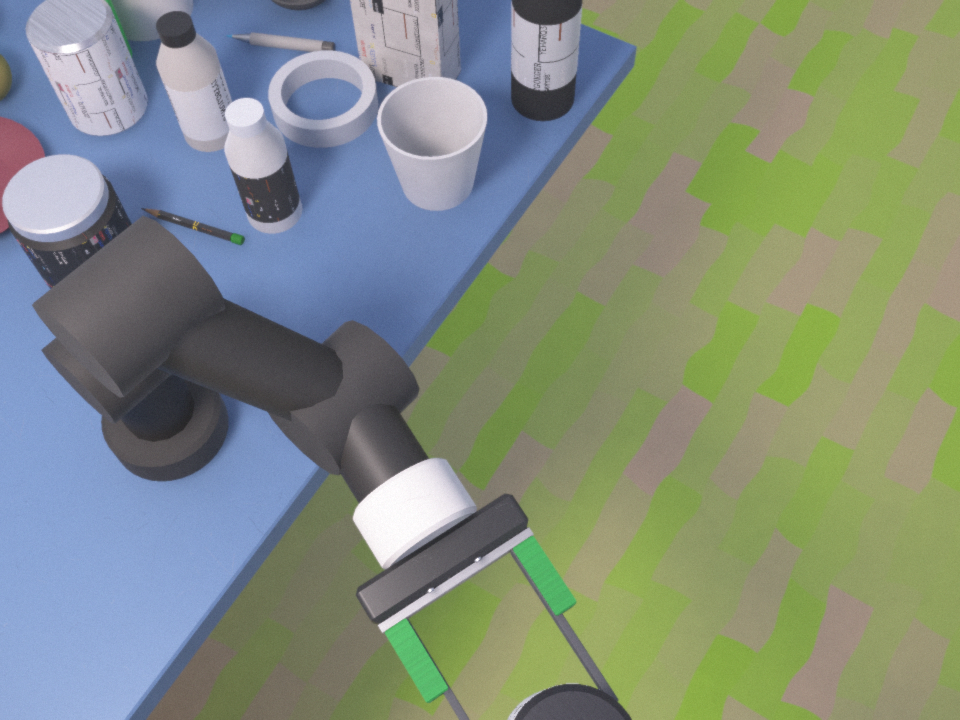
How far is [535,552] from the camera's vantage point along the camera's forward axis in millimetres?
634

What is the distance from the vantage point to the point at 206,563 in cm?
76.2

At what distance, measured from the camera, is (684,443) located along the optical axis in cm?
156.3

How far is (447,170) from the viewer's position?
0.858 m

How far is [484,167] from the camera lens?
942 mm

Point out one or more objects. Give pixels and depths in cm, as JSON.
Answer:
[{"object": "bottle", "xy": [193, 82], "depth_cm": 88.4}]

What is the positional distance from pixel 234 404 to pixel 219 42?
0.408 metres

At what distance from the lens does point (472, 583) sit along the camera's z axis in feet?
4.797

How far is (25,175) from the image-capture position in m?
0.821

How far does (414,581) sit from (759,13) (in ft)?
5.595

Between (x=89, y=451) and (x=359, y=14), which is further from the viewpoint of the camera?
(x=359, y=14)

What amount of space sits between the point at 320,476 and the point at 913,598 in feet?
3.241

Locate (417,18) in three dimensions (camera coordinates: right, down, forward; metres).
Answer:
(-0.054, -0.297, 0.904)

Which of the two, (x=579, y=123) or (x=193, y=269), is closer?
(x=193, y=269)

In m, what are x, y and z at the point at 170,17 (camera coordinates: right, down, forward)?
(-0.257, -0.284, 0.863)

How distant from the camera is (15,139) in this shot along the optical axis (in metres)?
0.953

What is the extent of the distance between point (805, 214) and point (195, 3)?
111.1 cm
